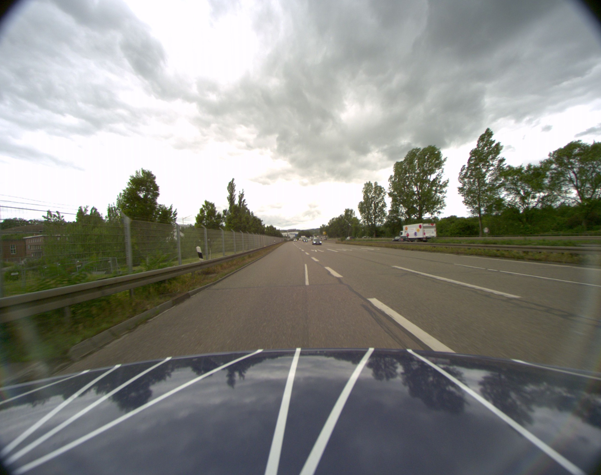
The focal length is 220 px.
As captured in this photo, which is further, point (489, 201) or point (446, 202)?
point (446, 202)

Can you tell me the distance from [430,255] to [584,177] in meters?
30.9

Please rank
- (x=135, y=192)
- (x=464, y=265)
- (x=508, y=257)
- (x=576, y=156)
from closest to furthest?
(x=135, y=192), (x=464, y=265), (x=508, y=257), (x=576, y=156)

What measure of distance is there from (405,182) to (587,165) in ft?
110

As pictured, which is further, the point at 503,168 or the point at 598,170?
the point at 503,168

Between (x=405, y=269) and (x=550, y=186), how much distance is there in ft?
115

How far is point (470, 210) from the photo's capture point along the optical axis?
4213cm

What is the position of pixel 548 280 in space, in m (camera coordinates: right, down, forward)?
(8.11, 1.43, 7.12)

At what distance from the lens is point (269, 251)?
25.6 m

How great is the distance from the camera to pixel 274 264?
14.1 meters

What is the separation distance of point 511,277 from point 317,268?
7.42 meters

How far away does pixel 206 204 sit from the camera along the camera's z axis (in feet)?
59.5

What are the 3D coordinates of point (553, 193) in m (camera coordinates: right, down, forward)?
(33.29, -5.75, 28.85)

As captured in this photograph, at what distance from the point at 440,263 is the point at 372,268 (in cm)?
454

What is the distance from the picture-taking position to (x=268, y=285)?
25.5 feet

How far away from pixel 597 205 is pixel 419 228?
20254 millimetres

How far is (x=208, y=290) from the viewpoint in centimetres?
713

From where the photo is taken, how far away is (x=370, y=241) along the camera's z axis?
33.8m

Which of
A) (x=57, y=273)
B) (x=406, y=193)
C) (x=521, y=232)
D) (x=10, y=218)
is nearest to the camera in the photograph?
(x=10, y=218)

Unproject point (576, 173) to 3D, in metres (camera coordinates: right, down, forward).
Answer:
(34.56, -8.04, 27.49)

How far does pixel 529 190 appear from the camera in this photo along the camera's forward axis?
1236 inches

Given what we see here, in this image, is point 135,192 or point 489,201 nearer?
point 135,192

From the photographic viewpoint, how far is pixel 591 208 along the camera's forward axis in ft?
91.7
